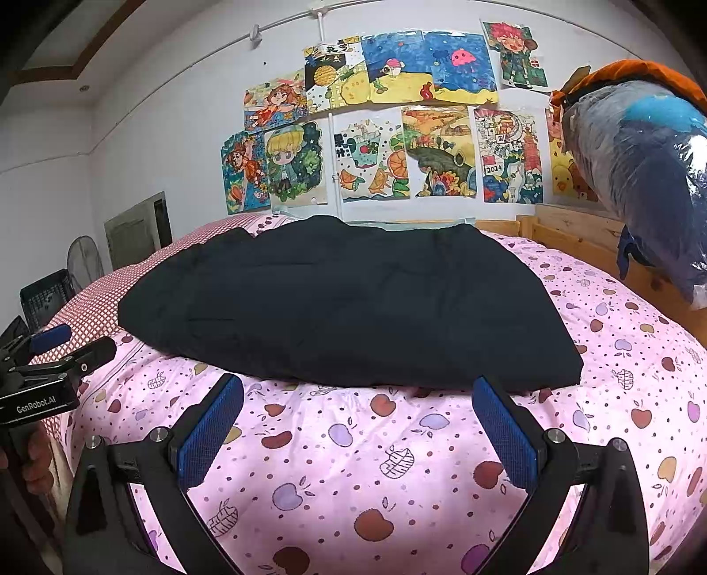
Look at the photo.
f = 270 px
* **the wooden bed rail @ x=574, y=230 range from camera (m):** 0.55
* **Euclidean distance the spot at pixel x=439, y=341 to the wooden bed rail @ x=574, y=230 (m):** 0.69
* **the spot at pixel x=202, y=218 z distance from camera (m):** 1.20
